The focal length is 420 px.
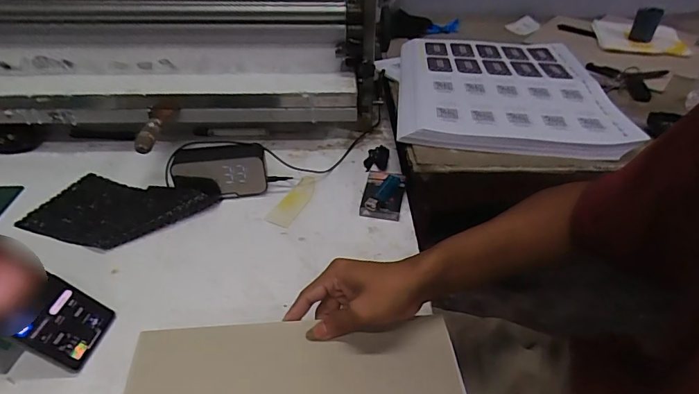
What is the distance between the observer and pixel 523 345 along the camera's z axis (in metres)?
0.530

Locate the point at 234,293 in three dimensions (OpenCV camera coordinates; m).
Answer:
(-0.146, 0.122, 0.532)

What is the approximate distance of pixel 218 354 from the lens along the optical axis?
0.409 meters

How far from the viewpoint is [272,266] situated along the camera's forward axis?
0.565 meters

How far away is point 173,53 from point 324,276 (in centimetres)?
61.2

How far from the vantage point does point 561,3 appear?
3.711 feet

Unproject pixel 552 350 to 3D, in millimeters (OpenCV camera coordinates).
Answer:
(261, 198, 542)

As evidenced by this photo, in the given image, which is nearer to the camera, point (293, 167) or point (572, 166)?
point (572, 166)

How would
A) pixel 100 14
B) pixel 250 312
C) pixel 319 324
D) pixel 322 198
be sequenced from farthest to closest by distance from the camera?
pixel 100 14, pixel 322 198, pixel 250 312, pixel 319 324

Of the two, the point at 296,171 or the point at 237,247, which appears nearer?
the point at 237,247

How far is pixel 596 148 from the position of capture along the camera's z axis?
61.1 cm

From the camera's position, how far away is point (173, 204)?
24.63 inches

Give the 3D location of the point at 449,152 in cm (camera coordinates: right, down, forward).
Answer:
(14.8, -6.6, 62.3)

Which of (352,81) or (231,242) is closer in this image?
(231,242)

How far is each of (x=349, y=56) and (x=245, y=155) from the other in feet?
0.962

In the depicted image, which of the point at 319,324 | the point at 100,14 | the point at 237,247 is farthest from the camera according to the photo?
the point at 100,14

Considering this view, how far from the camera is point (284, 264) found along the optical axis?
1.860 feet

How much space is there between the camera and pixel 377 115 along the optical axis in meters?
0.896

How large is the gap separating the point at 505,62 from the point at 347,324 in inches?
26.39

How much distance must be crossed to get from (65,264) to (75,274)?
24 millimetres

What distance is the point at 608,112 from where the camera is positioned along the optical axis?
27.00 inches

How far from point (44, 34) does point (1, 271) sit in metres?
0.570

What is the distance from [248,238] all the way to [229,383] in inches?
9.38
